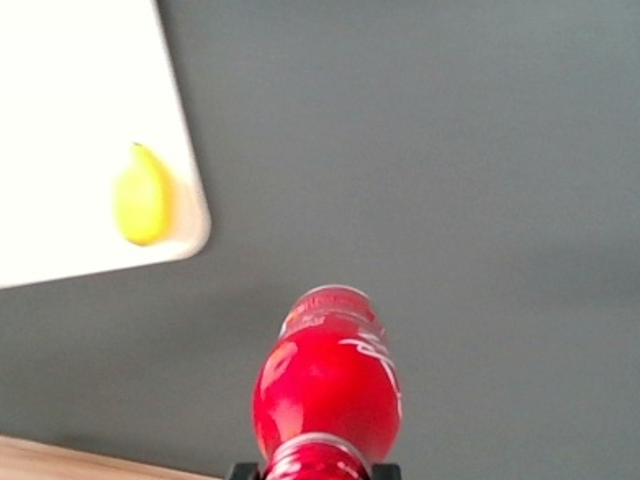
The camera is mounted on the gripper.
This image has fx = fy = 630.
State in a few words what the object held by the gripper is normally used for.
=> Holding a drink
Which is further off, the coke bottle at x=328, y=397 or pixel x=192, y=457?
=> pixel x=192, y=457
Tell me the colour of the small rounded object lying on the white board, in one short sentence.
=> It is yellow.
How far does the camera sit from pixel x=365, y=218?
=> approx. 21.4 inches
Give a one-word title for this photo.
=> Gripping
